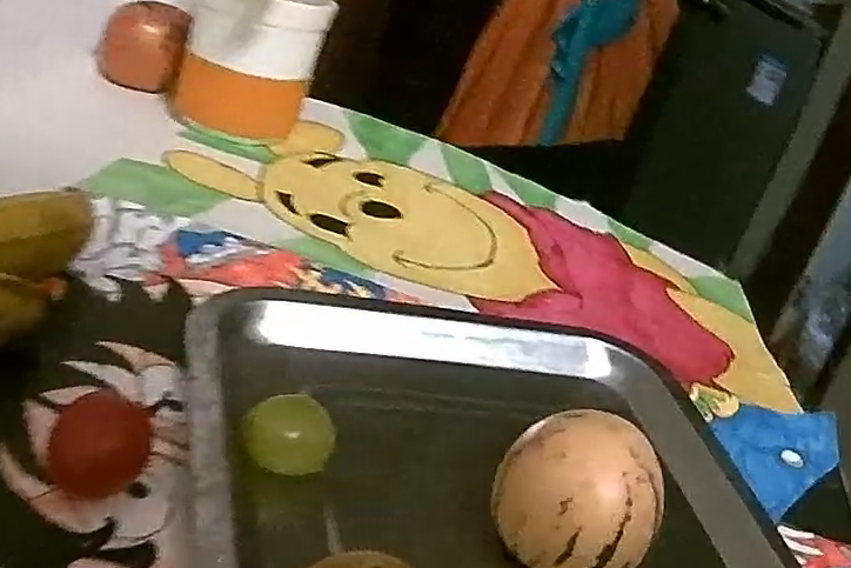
Input: Which would the camera see as farther away: the grape near (288, 435) or the metal tray near (426, 393)?
A) the metal tray
B) the grape
Output: A
Input: Set the gripper width for the grape near (288, 435): how wide is it?
A) 8.0 cm
B) 4.8 cm
C) 13.3 cm
D) 2.9 cm
Output: D
Input: Calculate the distance from the metal tray near (426, 393) to the striped melon near (576, 505).
A) 4.3 cm
B) 6.6 cm
C) 10.1 cm
Output: C
Input: What is the depth value of the striped melon near (576, 505)?
A) 24.3 cm
B) 2.3 cm
C) 5.1 cm
D) 11.1 cm
Output: A
